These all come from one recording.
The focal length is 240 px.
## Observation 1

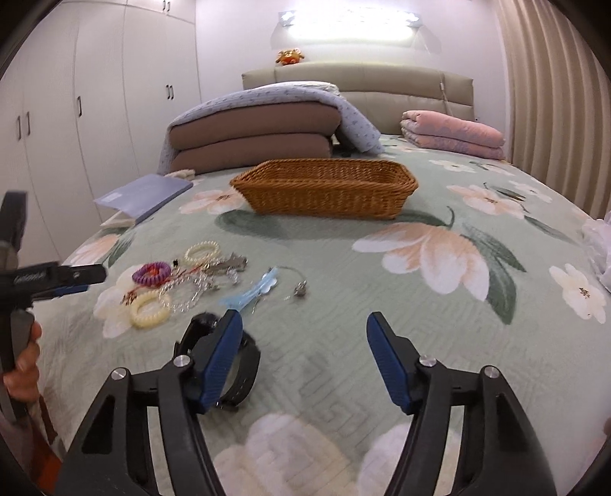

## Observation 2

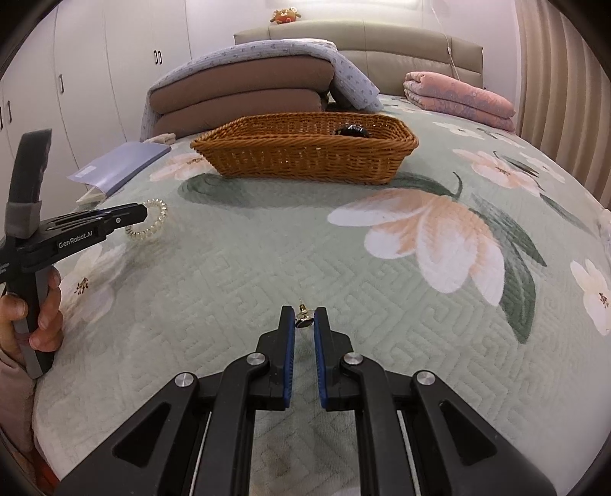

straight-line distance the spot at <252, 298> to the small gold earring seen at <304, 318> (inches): 2.0
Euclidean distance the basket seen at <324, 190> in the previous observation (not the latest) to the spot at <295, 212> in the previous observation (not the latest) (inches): 2.8
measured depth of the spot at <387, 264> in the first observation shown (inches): 9.9
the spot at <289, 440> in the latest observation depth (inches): 3.5
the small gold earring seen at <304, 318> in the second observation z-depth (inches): 4.9
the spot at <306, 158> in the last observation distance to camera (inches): 10.1
